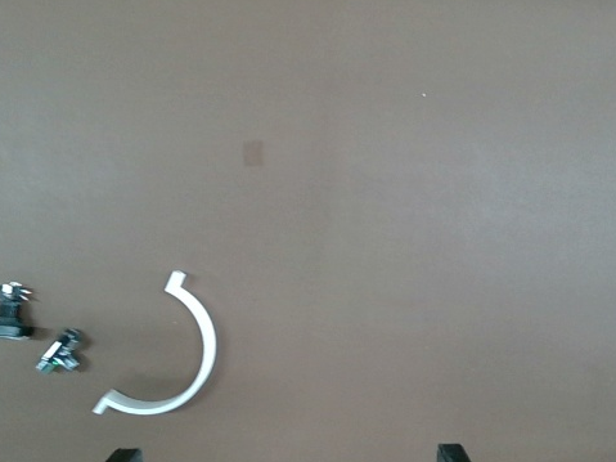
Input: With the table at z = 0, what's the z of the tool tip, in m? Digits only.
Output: 0.443
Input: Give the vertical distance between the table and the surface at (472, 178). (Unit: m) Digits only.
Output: 0.000
